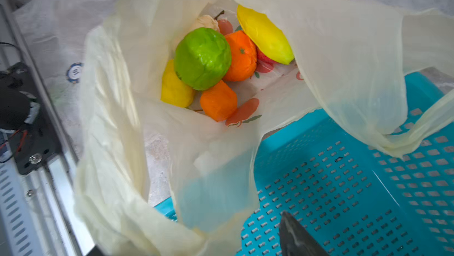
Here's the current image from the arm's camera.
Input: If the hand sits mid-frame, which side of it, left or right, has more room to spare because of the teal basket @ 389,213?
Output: Left.
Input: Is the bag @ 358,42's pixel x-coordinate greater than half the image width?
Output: Yes.
